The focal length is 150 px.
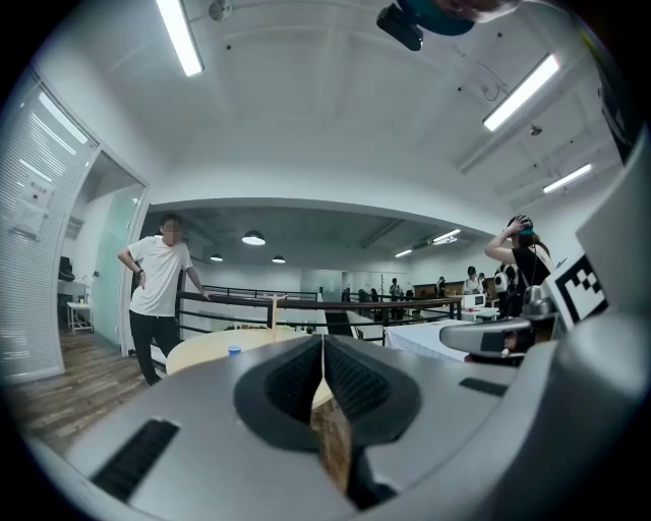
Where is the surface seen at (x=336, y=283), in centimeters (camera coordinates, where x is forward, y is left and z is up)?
(693.9, -56.2, -107.2)

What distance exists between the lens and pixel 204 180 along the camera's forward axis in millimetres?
1596

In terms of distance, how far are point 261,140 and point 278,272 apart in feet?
17.901

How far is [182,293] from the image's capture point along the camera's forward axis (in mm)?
1393

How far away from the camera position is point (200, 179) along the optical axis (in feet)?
5.226

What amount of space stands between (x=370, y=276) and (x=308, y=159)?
243.91 inches

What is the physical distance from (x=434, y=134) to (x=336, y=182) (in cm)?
209.4

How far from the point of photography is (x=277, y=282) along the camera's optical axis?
6561 millimetres

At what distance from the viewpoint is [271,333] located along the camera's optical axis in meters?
1.138

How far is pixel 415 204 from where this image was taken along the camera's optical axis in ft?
6.197

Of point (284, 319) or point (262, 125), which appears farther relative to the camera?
point (284, 319)

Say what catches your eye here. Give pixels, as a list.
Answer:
- blue cup (233,352)
- tree (273,310)

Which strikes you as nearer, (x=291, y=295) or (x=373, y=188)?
(x=373, y=188)

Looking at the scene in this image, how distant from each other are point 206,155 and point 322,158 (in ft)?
5.679

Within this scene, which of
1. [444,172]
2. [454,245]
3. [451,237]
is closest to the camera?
[444,172]

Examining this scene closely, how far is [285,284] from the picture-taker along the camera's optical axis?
6596mm

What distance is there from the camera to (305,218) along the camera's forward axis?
495.5cm

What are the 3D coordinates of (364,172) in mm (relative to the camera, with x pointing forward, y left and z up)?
(1865, -548, 1180)
